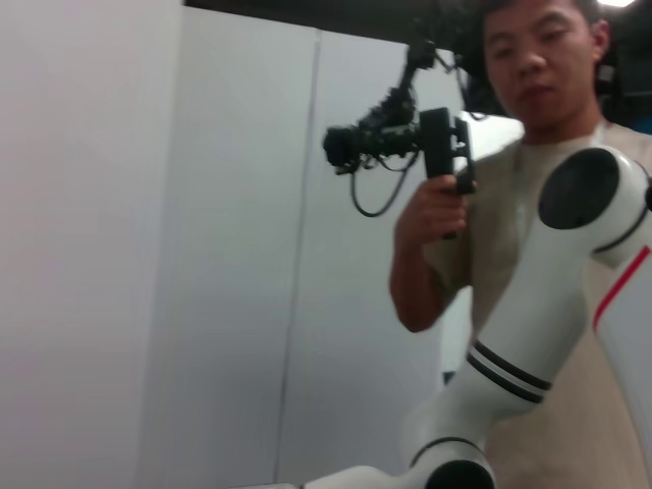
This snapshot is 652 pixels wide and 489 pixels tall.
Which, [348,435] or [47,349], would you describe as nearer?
[47,349]

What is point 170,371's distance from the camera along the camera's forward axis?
4.592 ft

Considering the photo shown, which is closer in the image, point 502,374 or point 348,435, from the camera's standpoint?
point 502,374

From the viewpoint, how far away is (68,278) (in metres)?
0.764

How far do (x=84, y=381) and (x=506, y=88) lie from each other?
0.713 meters

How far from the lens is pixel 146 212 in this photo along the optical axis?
0.799m

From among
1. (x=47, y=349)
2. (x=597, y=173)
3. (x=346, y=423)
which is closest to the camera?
(x=597, y=173)

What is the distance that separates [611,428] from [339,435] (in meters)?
0.788

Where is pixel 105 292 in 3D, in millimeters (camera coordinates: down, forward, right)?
(57, 779, -267)

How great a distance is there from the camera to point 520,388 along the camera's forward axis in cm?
49.8

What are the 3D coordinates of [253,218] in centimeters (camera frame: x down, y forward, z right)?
(-6.8, 145.4, -15.5)

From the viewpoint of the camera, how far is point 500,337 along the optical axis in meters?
0.506

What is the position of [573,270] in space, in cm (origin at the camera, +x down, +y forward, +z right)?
(1.8, 48.6, 19.7)

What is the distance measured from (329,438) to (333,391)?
0.110 meters

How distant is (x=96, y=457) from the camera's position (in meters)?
0.774

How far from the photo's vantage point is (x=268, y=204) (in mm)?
1463

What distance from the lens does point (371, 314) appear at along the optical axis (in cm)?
151.5

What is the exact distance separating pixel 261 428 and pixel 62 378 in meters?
0.751

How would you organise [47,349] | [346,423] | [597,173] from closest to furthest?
[597,173] → [47,349] → [346,423]

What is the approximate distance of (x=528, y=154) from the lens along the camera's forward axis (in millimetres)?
958

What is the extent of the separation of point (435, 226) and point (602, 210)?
35.7 cm

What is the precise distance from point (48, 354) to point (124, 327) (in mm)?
91

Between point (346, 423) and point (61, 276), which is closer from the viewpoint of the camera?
point (61, 276)
